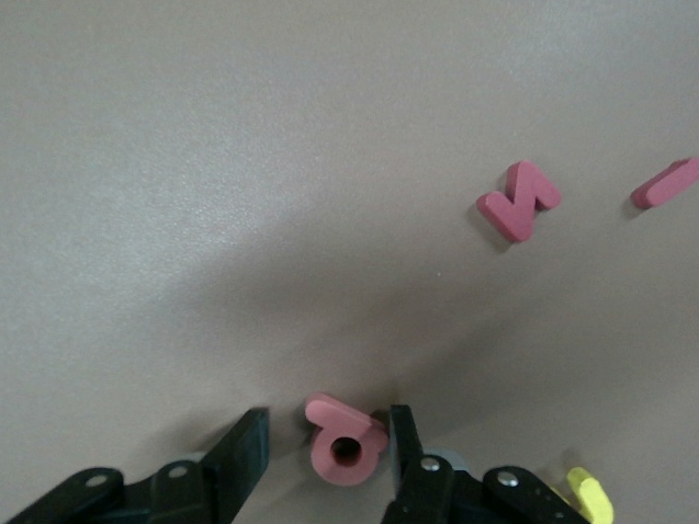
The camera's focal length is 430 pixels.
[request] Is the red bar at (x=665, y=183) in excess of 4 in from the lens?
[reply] yes
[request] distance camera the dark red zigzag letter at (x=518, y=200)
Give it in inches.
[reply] 6.1
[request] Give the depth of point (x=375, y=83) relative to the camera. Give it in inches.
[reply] 6.2
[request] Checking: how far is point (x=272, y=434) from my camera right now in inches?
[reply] 6.1
